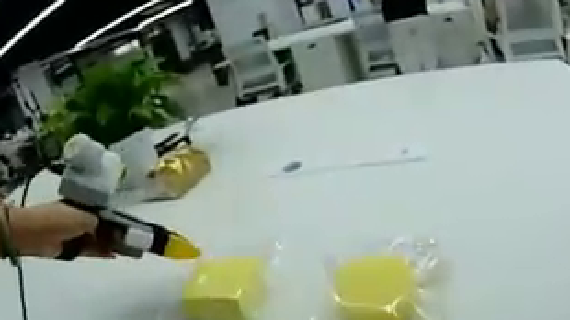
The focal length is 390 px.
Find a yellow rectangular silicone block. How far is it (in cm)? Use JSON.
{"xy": [225, 295], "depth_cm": 39.0}
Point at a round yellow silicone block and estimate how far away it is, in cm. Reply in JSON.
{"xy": [376, 287], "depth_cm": 33.0}
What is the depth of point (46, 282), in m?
0.66
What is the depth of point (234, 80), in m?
3.65
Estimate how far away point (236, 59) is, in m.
3.52
